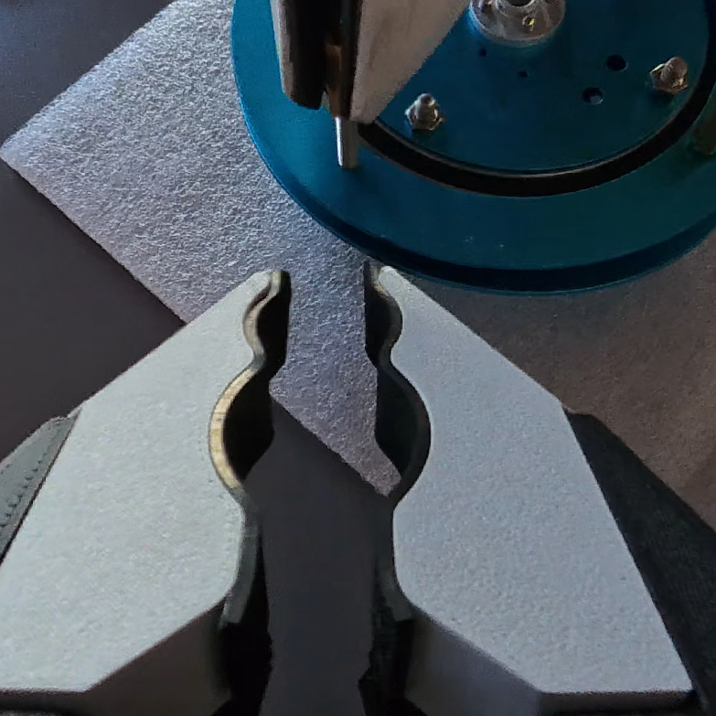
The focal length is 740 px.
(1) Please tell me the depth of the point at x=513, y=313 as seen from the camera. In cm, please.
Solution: That's 16.4 centimetres.
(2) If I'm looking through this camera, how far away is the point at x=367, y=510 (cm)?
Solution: Its depth is about 15.2 centimetres.
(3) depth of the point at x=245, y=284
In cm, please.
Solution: Roughly 12.3 centimetres.
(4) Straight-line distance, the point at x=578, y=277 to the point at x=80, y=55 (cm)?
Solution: Somewhere around 14.5 centimetres.
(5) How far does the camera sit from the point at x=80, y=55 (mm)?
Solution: About 195 millimetres.
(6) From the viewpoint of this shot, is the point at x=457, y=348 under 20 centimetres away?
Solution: yes
